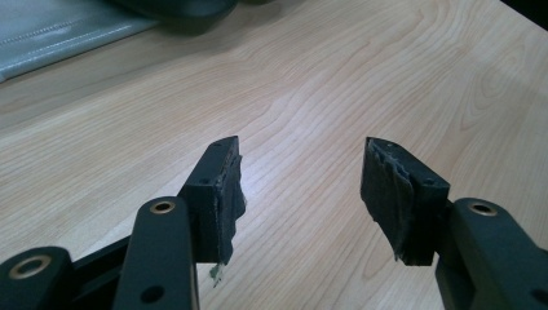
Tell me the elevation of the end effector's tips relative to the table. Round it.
About 7 cm.
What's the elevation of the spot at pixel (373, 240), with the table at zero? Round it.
About 0 cm.
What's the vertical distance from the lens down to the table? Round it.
About 17 cm.
